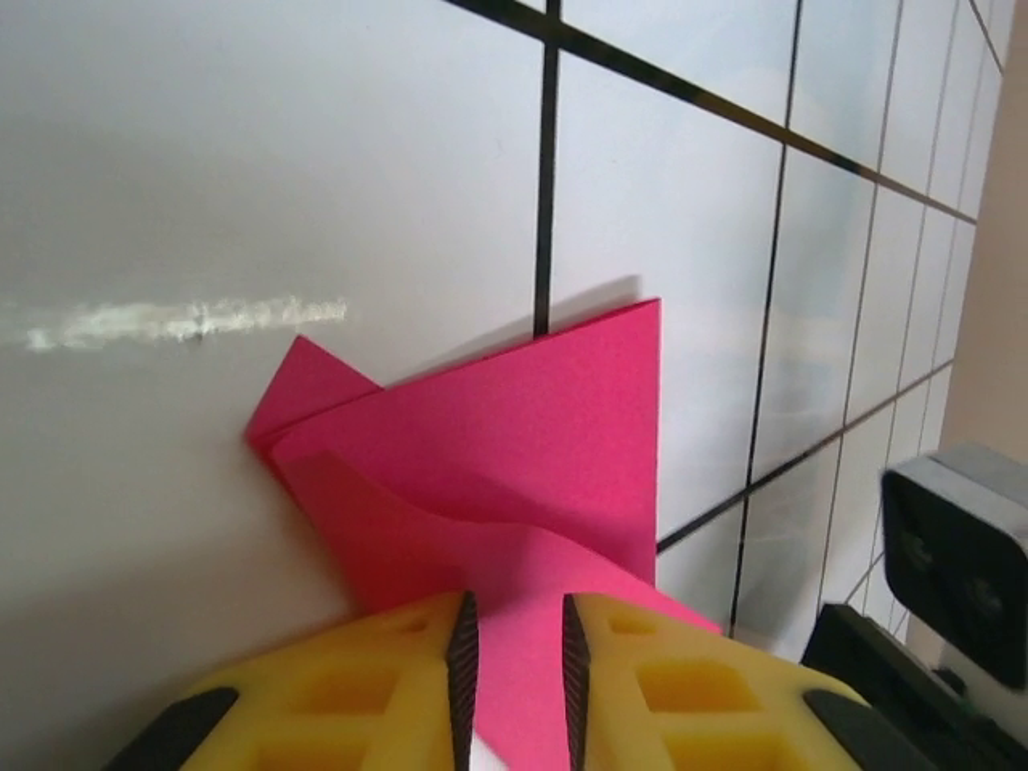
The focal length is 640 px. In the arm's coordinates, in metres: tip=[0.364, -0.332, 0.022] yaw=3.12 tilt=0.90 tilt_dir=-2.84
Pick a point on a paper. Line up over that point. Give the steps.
Paper: pixel (498, 474)
Where the gripper would land: (485, 604)
Offset right in the picture: about 0.006 m
Offset up in the picture: about 0.019 m
Picture right, in the arm's axes = (cos(yaw), sin(yaw)) = (cos(3.12), sin(3.12)) = (-1.000, 0.022)
Picture up, in the arm's axes = (-sin(yaw), cos(yaw)) = (-0.022, -1.000)
Move = offset right * picture right + offset up * picture up = 0.006 * (-1.000, 0.022) + 0.019 * (-0.022, -1.000) = (-0.006, -0.019) m
Goal = tip + move = (0.364, -0.332) + (-0.006, -0.019) = (0.358, -0.351) m
Length of the move = sqrt((-0.006)^2 + (-0.019)^2) = 0.01992 m
Already lined up (within 0.02 m)? 0.01992 < 0.02, so yes
